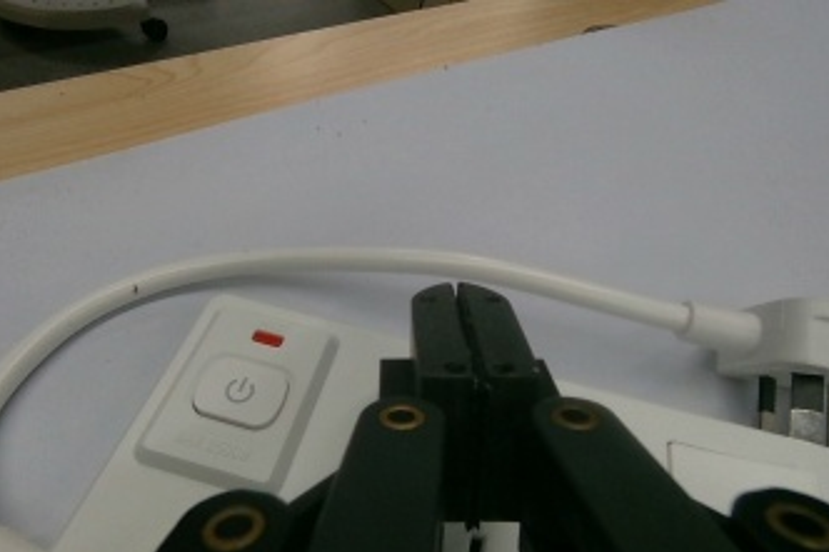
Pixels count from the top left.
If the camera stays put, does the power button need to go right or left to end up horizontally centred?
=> Right.
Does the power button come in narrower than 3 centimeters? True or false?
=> True.
